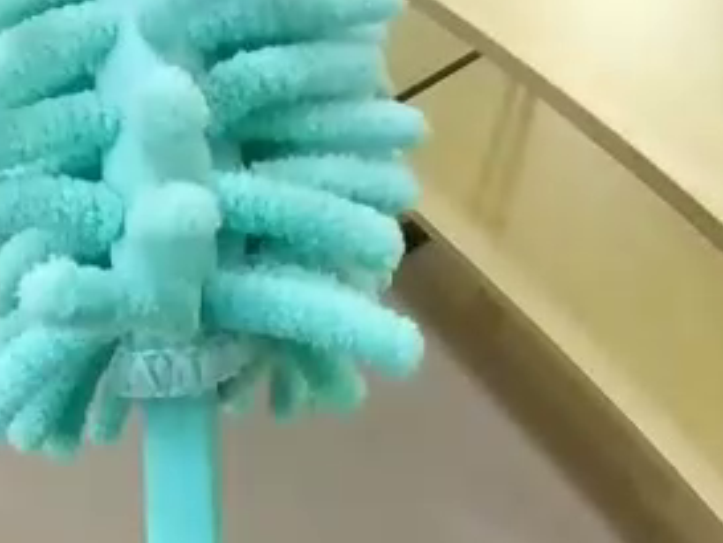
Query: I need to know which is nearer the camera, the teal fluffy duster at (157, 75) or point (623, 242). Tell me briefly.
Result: Pretty sure it's the teal fluffy duster at (157, 75).
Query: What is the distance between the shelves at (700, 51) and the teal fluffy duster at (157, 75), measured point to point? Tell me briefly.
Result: That's roughly 388 millimetres.
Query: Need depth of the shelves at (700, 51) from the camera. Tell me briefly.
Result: It's roughly 432 millimetres from the lens.
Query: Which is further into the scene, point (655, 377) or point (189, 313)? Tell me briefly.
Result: Point (655, 377).
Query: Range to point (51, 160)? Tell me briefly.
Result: The camera is 108 millimetres from point (51, 160).
